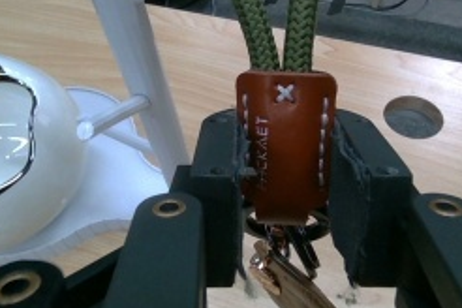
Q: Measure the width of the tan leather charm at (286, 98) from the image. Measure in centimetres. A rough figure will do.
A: 2
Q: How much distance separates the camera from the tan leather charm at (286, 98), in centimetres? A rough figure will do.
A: 9
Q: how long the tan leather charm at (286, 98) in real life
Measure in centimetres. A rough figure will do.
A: 3
